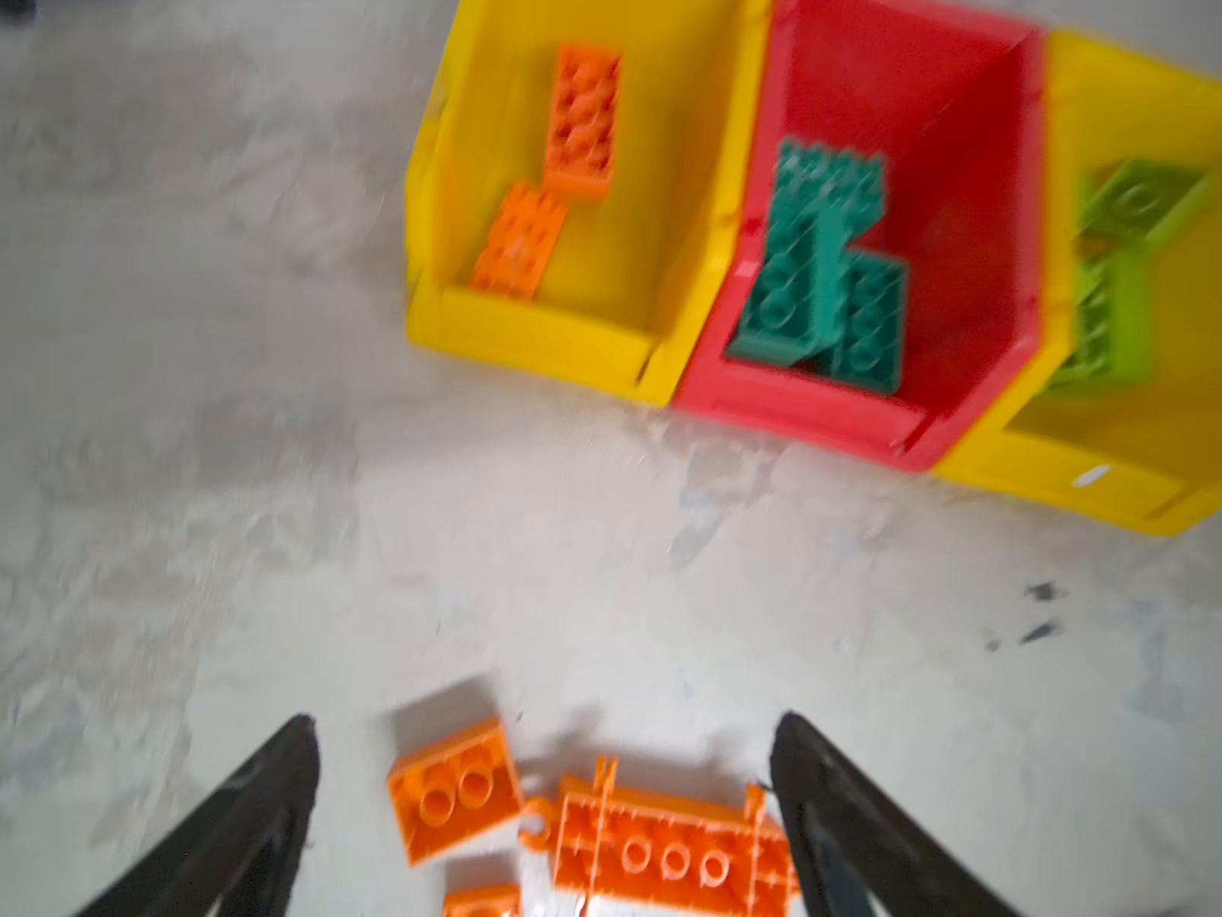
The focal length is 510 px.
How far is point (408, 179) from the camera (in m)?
0.184
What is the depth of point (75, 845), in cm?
20.8
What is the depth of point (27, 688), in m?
0.217
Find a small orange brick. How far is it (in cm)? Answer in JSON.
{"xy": [455, 789], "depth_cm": 20.4}
